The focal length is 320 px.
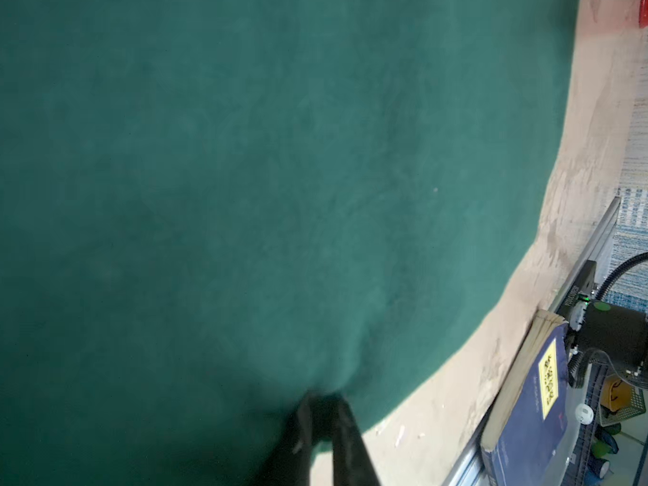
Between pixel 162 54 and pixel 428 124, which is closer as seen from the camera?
pixel 162 54

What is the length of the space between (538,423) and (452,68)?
350 millimetres

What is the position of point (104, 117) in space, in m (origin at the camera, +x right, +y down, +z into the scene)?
(-0.033, -0.017, 0.047)

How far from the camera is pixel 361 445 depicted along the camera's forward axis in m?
0.074

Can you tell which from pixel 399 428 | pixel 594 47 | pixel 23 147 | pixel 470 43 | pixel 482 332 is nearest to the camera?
pixel 23 147

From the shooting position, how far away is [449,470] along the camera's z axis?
213 millimetres

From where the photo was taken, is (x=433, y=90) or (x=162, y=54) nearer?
(x=162, y=54)

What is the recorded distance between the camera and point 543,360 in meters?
0.281

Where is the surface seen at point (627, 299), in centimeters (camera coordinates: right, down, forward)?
(57.1, 9.8, 60.7)

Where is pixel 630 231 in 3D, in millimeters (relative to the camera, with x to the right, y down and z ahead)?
(534, -20, 559)

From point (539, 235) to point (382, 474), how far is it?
0.200 m

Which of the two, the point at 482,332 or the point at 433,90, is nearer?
the point at 433,90

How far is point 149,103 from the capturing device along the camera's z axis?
4.8 cm

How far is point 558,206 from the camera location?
0.877ft

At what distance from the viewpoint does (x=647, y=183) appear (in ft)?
1.708

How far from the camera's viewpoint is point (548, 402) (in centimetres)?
32.1

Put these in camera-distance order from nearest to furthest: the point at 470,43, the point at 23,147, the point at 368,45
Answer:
the point at 23,147 < the point at 368,45 < the point at 470,43

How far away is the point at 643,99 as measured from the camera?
0.483 metres

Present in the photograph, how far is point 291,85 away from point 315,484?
124mm

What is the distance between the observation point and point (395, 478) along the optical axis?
0.162 meters

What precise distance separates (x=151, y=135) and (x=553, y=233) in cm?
32.0

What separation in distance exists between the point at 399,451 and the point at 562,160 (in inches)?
9.14
